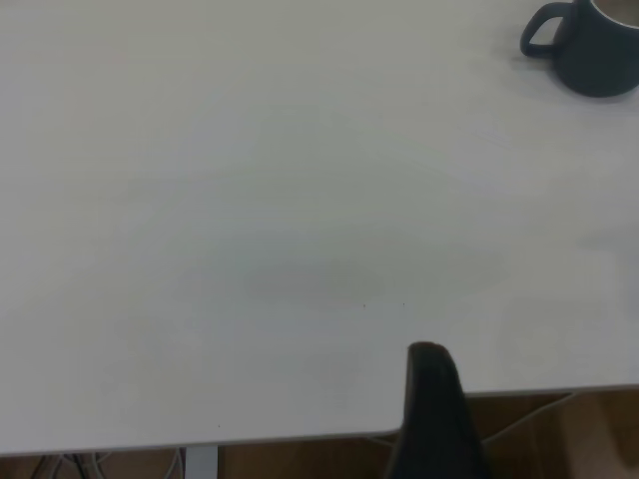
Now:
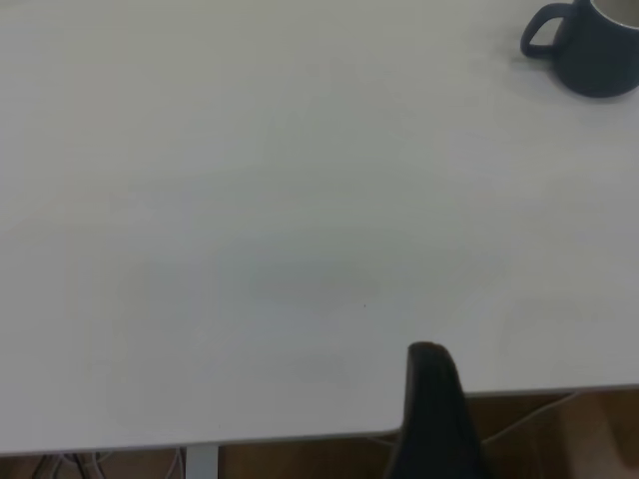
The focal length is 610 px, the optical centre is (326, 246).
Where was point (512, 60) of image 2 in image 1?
[512, 59]
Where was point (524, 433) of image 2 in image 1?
[524, 433]
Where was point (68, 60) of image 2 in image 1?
[67, 59]
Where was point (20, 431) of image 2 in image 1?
[18, 431]
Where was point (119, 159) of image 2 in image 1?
[118, 158]
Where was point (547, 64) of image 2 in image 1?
[547, 63]
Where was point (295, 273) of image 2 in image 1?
[294, 273]
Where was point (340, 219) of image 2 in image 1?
[340, 218]
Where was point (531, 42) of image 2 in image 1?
[531, 41]
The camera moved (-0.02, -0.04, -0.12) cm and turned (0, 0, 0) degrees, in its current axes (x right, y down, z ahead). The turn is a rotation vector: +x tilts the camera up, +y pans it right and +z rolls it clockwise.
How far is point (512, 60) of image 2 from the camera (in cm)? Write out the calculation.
In image 1: (512, 59)
Lens distortion: small
Corrected for the turn = (512, 59) rotated by (0, 0, 0) degrees = (512, 59)
Disparity in y = 59 − 60 = -1 px, too small to triangulate
Depth by eye ≈ 58.7 cm
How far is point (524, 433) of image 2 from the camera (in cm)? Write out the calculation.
In image 1: (524, 433)
Lens distortion: small
Corrected for the turn = (524, 433) rotated by (0, 0, 0) degrees = (524, 433)
Disparity in x = 524 − 524 = 0 px, too small to triangulate
Depth by eye ≈ 134.4 cm
